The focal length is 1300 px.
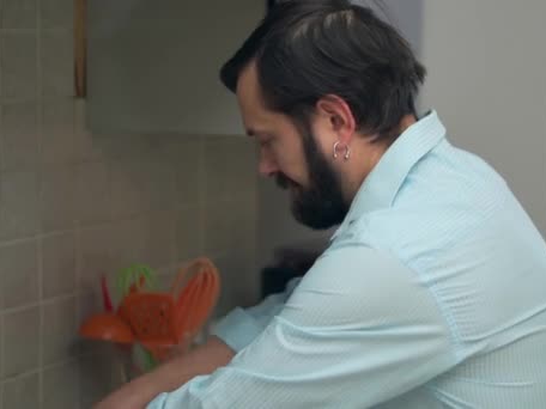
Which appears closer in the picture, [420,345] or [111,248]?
[420,345]

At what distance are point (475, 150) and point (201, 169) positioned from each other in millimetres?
455

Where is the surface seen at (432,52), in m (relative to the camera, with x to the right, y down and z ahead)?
(0.24, -0.23, 1.93)

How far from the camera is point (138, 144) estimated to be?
1998mm

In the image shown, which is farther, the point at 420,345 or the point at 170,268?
the point at 170,268

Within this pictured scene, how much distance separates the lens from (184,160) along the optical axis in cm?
211

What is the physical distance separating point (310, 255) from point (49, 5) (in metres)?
0.65

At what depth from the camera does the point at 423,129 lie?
1.36m

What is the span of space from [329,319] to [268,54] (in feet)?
0.99

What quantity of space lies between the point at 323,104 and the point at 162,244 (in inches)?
30.6

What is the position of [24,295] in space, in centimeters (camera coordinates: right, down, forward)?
(-34, 13, 180)

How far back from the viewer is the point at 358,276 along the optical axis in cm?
123

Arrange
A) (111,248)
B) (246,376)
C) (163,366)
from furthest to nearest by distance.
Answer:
(111,248) → (163,366) → (246,376)

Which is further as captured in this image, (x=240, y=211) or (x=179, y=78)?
(x=240, y=211)

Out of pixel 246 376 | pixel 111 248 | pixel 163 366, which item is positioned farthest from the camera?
pixel 111 248

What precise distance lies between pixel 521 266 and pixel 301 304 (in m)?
0.24

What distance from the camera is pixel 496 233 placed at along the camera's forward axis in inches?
51.6

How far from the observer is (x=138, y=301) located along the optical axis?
185 centimetres

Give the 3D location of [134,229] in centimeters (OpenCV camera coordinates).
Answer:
(-21, 4, 201)

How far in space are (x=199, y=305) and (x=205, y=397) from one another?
668 mm

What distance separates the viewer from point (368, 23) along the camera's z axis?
1.40 metres

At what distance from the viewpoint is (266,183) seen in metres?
2.27

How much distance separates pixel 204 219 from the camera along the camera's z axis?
7.10 feet
